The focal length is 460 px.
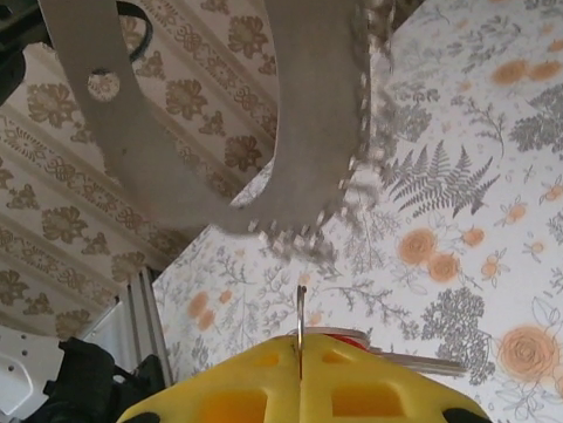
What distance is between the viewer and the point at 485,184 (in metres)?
0.444

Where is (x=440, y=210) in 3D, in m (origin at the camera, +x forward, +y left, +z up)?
(0.463, -0.163, 0.001)

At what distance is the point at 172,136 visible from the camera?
74.8 centimetres

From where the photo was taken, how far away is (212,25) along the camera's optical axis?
27.41 inches

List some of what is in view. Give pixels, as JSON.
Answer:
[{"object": "keys", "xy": [351, 340]}, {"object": "keyring", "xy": [301, 311]}]

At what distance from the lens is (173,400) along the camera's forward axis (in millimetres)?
69

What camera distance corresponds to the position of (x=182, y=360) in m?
0.600

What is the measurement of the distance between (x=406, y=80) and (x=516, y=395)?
1.464 feet

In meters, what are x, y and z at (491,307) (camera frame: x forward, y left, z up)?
(0.371, -0.170, -0.078)

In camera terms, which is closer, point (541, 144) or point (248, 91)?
point (541, 144)

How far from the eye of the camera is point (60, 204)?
730 millimetres

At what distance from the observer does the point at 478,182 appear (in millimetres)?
452

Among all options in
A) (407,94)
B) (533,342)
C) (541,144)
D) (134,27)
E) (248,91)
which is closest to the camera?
(533,342)

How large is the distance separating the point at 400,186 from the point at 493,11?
30.0 centimetres

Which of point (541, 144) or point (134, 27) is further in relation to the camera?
point (134, 27)

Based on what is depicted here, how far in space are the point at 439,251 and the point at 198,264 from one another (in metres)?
0.395

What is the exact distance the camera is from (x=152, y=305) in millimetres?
728

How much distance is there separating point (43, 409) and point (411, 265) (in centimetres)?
37.7
